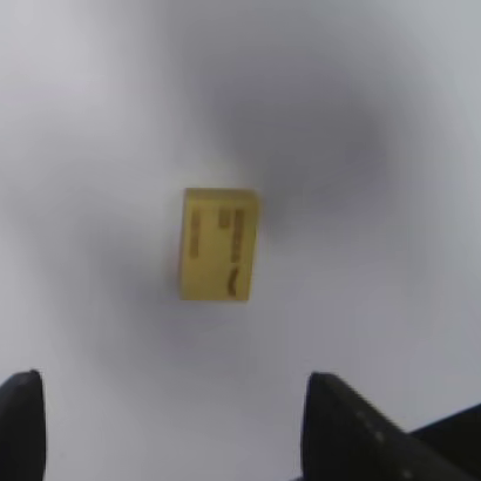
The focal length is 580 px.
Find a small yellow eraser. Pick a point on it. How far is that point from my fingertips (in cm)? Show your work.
Where the fingertips would meet: pixel (171, 412), depth ≈ 12.0 cm
Small yellow eraser: pixel (222, 217), depth ≈ 16.4 cm
Forward = object depth - fingertip depth = 16.4 - 12.0 = 4.4 cm
Right of the fingertips ≈ 1.5 cm
Down from the fingertips ≈ -4.4 cm
Distance = √(forward² + right² + down²) = √(4.4² + 1.5² + (-4.4)²) = 6.4 cm
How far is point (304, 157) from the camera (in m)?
0.17
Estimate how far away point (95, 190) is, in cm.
17.2
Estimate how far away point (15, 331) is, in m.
0.19
